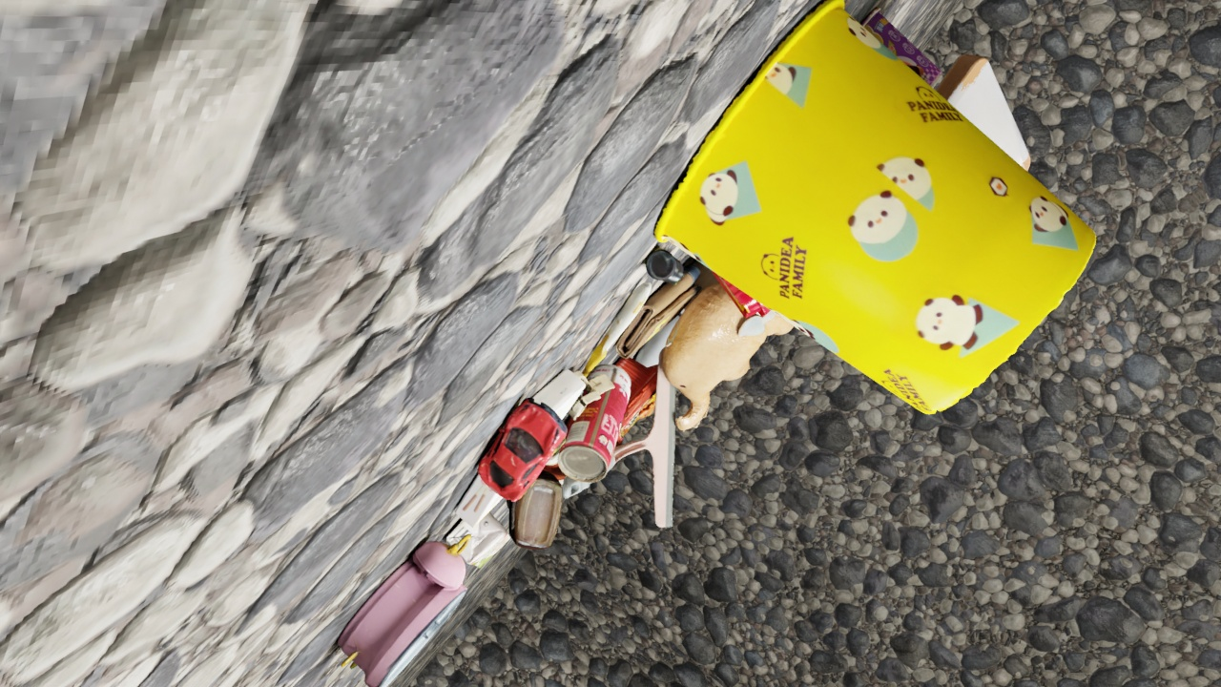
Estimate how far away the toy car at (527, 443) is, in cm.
72.1
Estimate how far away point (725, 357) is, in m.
1.033
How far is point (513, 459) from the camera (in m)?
0.792
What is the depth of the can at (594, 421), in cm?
93.4
